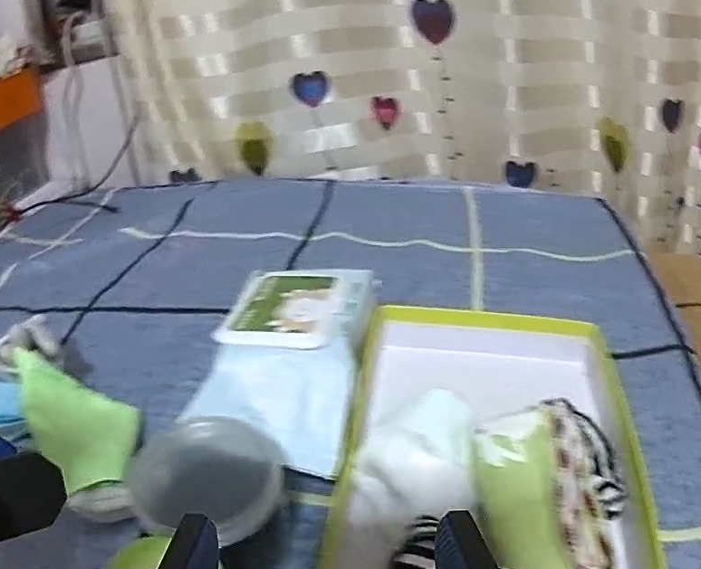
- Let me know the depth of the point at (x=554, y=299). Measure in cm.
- 44.5 centimetres
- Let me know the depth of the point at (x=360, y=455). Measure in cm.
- 26.5 centimetres
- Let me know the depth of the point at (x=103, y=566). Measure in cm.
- 24.3 centimetres
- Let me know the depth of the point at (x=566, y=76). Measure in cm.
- 64.9 centimetres
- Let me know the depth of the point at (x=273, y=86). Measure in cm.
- 67.5 centimetres
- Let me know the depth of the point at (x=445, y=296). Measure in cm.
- 45.5 centimetres
